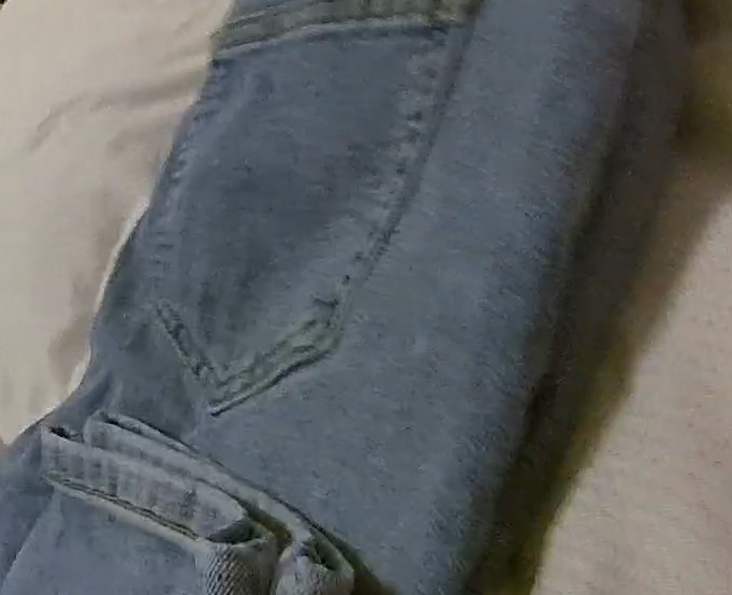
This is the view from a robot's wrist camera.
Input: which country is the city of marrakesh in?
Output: morocco
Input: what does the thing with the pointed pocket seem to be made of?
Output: denim
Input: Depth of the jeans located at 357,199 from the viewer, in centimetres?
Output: 15.9
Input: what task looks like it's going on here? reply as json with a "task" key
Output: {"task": "folding a pair of jeans"}
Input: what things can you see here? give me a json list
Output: ["folded blue jeans", "white fabric", "beige surface"]
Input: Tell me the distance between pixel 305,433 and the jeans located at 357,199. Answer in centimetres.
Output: 4.8
